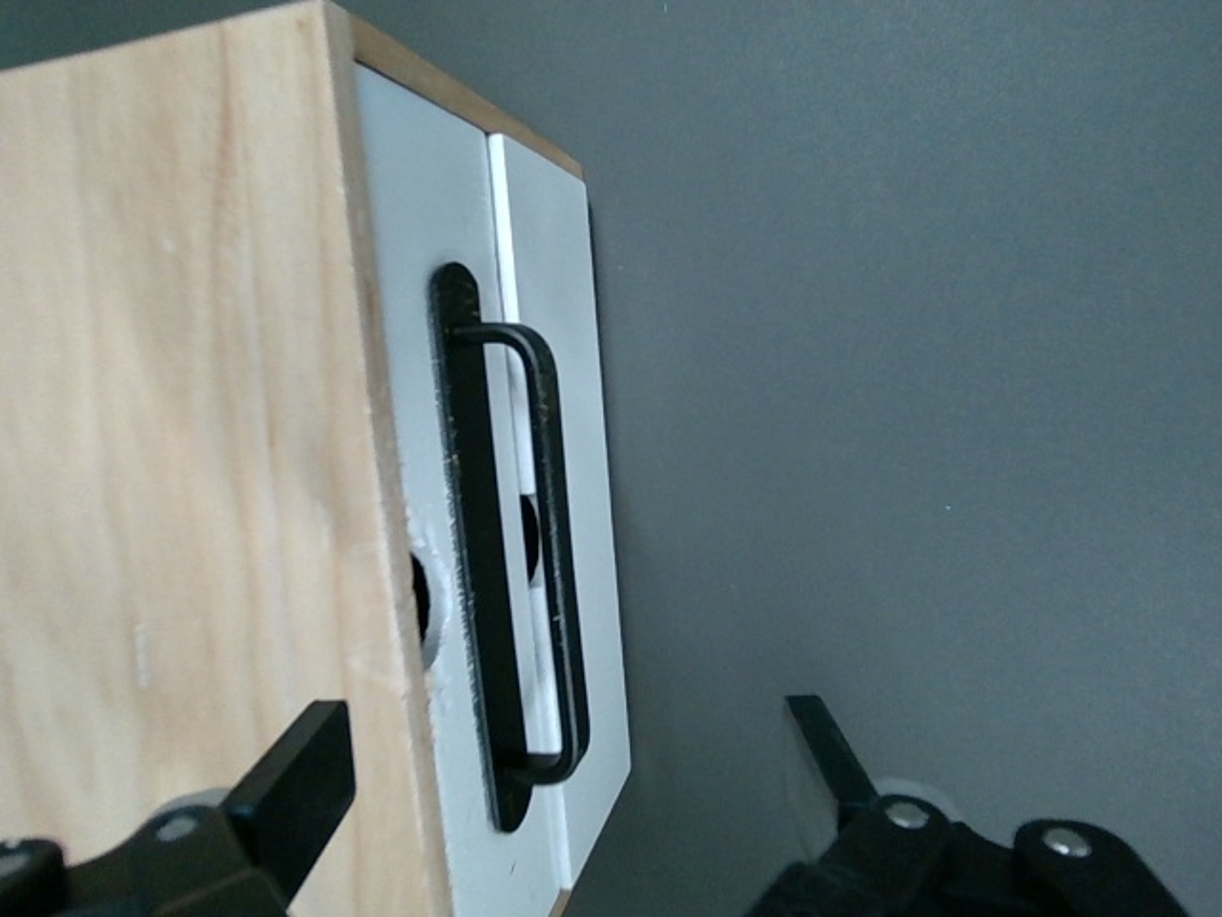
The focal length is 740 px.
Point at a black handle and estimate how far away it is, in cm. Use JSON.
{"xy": [520, 768], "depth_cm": 27.2}
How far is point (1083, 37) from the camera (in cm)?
31.6
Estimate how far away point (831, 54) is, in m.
0.34
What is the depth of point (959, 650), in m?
0.37
